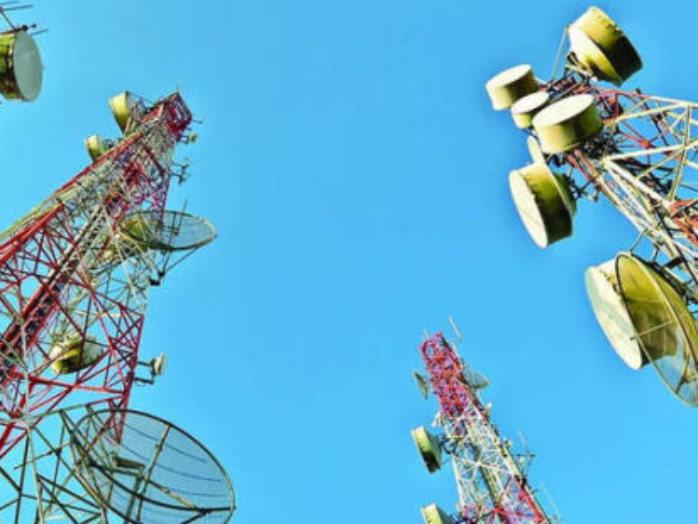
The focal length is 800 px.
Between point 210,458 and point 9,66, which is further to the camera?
point 9,66

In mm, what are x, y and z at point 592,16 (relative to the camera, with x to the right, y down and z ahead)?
(5276, -5353, 18306)

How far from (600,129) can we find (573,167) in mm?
1150

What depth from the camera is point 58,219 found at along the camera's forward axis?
1894 cm

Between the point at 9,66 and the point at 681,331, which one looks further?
the point at 9,66

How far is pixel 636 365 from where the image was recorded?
15.3 metres

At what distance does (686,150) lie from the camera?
15230 mm

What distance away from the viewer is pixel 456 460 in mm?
29757

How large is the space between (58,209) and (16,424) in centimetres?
645

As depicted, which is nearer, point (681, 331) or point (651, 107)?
point (681, 331)

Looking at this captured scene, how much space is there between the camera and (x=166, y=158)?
2870 cm

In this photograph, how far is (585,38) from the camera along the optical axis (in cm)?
1823

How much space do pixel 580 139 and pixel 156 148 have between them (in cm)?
1682

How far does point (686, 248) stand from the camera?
46.2 ft

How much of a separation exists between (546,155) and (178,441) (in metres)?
9.98

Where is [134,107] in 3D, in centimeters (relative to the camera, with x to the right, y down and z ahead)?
(-832, -585, 3051)

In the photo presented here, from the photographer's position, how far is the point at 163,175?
27751mm

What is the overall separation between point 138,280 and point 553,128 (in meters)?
11.1

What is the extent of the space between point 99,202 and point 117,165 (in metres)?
2.68

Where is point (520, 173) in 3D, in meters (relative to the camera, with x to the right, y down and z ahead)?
(3.43, -1.74, 16.56)

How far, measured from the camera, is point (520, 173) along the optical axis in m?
16.6
